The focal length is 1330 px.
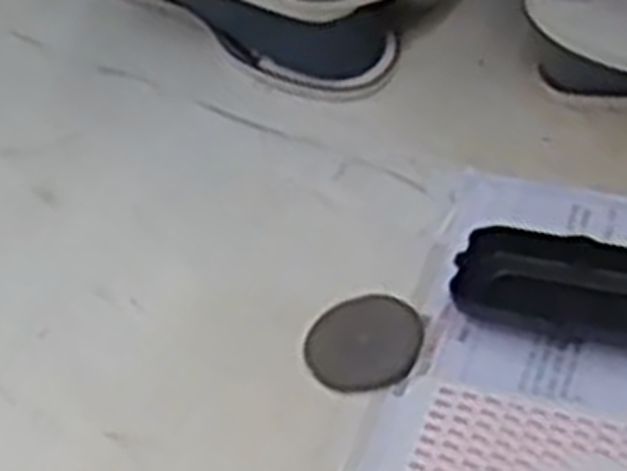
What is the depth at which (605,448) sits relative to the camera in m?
0.588

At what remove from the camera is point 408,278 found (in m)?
0.697

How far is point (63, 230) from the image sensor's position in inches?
29.60

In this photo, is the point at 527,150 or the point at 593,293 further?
the point at 527,150

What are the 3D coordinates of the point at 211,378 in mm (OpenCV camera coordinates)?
(-48, 69, 668)

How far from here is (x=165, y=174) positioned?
775 mm

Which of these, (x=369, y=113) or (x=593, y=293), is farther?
(x=369, y=113)

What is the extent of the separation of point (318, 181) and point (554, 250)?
15.4cm

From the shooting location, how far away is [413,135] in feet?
2.497

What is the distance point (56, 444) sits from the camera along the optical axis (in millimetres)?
656

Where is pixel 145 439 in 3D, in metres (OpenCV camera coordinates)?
(-0.077, 0.095, 0.650)

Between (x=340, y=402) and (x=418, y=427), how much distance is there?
45 mm

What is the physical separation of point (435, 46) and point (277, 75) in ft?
0.318

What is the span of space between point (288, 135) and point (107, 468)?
22.8 cm

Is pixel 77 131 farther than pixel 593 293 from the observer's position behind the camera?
Yes

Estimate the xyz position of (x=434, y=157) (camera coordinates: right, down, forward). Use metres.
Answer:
(0.067, -0.044, 0.745)

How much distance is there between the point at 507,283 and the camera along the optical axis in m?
0.666

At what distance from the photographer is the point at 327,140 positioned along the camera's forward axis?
2.518 feet

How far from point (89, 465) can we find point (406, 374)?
0.151 meters

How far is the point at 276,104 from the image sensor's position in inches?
31.40

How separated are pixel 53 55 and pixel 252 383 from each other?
0.985 feet
